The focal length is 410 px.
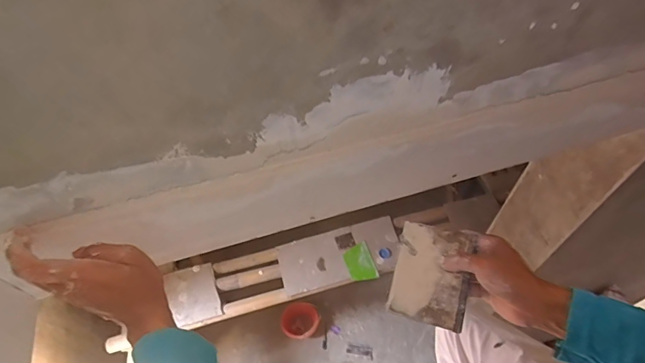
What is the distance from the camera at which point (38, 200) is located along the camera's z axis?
1.253ft

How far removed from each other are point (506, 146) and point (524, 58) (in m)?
0.165

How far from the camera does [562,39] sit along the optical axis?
1.353 ft

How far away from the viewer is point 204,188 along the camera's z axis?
1.449ft

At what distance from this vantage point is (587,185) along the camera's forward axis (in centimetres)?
92.2

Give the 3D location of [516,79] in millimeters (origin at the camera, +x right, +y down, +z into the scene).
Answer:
(211, -111, 440)

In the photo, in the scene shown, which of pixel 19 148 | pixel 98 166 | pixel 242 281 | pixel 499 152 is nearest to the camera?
pixel 19 148

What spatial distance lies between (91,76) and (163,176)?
0.424ft

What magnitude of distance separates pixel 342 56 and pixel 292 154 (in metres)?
0.126

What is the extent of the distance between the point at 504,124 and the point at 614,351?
0.274 m

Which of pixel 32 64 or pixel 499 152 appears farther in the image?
pixel 499 152

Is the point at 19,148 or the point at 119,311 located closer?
the point at 19,148

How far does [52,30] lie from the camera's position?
26.4 centimetres

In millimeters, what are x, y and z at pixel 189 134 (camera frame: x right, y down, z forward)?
(-121, -43, 370)

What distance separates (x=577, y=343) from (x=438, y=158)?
257 mm

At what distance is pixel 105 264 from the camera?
0.386 meters

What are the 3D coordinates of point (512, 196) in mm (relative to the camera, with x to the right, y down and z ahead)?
(584, 45, 1239)

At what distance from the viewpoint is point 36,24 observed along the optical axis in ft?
0.849

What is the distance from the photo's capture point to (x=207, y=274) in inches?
98.20

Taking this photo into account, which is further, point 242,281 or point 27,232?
point 242,281

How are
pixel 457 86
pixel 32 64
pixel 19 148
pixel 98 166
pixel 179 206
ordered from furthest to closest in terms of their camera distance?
1. pixel 179 206
2. pixel 457 86
3. pixel 98 166
4. pixel 19 148
5. pixel 32 64

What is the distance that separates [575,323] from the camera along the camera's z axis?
418 millimetres

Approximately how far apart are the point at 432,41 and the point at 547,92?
20.4cm
